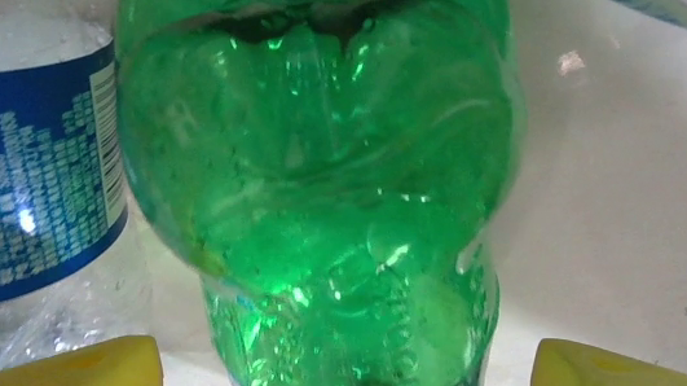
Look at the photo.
**Question:** To slide the green bottle at <320, 207> horizontally in the image until it touches the blue-labelled bottle at <8, 196>, which way does the green bottle at <320, 207> move, left or right?
**Answer:** Left

**Question:** A guess about which side of the blue-labelled bottle at <8, 196> the green bottle at <320, 207> is on turned out incorrect. Which side was guessed, right or left?
**Answer:** Left

